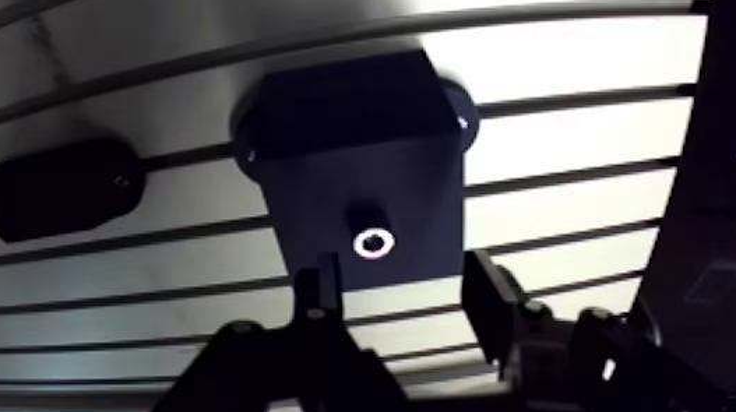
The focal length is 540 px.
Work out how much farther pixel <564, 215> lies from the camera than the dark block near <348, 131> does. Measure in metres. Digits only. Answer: 0.121
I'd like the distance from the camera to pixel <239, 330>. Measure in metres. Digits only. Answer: 0.124
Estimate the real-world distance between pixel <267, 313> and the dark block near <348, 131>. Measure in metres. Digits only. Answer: 0.191
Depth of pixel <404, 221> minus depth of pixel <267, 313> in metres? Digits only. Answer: -0.137
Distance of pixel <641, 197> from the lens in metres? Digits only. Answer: 0.308
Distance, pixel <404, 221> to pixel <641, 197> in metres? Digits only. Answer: 0.190
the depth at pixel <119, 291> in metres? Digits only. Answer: 0.320
